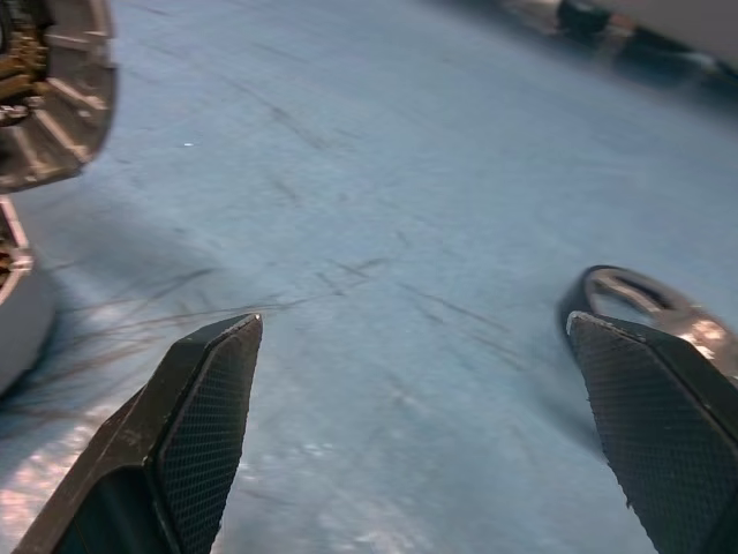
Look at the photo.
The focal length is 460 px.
Less than 30 cm from the camera: is that where the surface at column 374, row 394 is? Yes or no?
Answer:
yes
Less than 3 cm from the camera: is that where the surface at column 150, row 402 is? Yes or no?
Answer:
no
Less than 12 cm from the camera: is that where the surface at column 178, row 201 is? Yes or no?
Answer:
no
